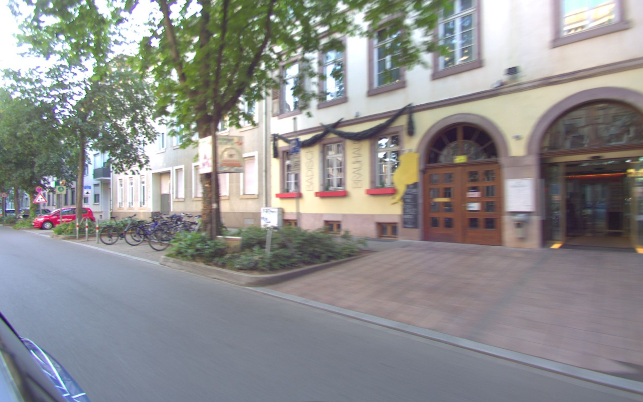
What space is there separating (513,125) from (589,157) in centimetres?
238

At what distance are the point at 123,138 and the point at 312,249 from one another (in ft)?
43.8

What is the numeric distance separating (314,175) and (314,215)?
5.34ft

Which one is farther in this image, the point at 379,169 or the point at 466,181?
the point at 379,169

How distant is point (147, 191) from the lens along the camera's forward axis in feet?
82.9

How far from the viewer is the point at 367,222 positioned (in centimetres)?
1219

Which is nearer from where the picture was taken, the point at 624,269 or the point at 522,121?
the point at 624,269

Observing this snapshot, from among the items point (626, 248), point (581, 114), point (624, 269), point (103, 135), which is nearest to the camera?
point (624, 269)

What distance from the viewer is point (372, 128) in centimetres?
1197

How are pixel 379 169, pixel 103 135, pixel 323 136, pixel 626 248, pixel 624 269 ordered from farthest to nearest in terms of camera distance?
1. pixel 103 135
2. pixel 323 136
3. pixel 379 169
4. pixel 626 248
5. pixel 624 269

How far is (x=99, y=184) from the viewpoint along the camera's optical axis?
32.5m

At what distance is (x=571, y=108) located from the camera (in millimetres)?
8428

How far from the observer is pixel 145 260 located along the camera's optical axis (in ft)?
31.6

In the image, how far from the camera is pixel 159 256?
10165mm

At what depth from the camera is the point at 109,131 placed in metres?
15.7

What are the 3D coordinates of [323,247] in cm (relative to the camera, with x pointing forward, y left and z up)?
(793, -16, -109)

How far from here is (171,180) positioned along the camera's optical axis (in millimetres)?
22679

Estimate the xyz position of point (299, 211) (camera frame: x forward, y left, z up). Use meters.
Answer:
(14.53, 0.74, -0.50)

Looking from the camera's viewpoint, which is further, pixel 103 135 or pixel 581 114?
pixel 103 135

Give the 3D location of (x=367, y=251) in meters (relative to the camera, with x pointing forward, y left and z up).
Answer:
(9.49, -1.44, -1.42)

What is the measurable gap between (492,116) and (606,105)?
2882 millimetres

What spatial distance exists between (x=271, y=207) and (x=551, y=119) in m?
11.1

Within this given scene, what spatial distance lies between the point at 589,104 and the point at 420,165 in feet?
14.6
